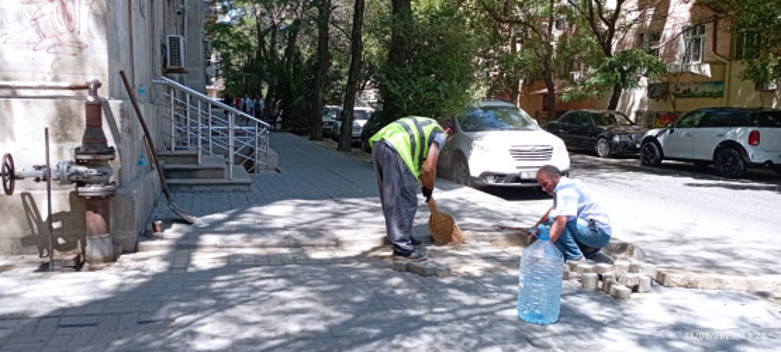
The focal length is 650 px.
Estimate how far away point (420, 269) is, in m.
5.73
